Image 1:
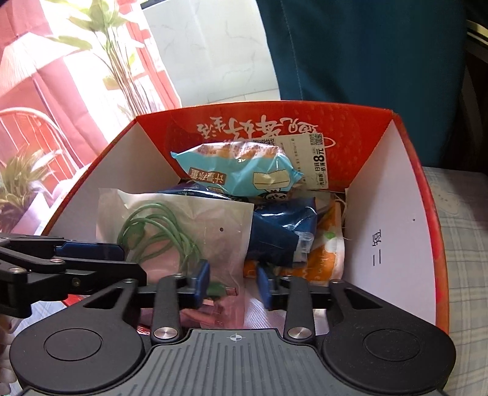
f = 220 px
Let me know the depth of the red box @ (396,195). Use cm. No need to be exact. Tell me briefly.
About 14 cm from the camera.

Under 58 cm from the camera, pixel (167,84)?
No

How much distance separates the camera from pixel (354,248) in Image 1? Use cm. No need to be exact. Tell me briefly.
I'd say 18 cm.

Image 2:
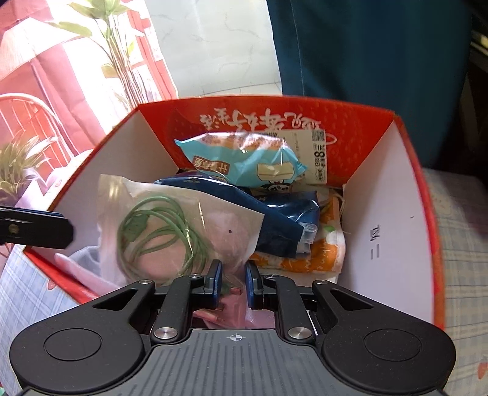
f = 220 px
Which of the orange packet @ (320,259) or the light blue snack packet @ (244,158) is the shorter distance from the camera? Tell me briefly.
The orange packet, I think.

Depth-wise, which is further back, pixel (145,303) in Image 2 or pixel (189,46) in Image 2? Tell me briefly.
Pixel (189,46) in Image 2 is deeper.

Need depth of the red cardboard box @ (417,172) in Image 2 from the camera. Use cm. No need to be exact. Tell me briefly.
About 12 cm from the camera.

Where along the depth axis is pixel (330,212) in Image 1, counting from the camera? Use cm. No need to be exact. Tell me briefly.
Somewhere near 22 cm.

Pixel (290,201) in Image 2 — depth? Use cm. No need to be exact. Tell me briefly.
I'd estimate 17 cm.

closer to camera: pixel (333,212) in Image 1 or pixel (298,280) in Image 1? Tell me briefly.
Pixel (298,280) in Image 1.

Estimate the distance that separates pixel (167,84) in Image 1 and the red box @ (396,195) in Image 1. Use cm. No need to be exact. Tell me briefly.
Roughly 91 cm in a straight line.

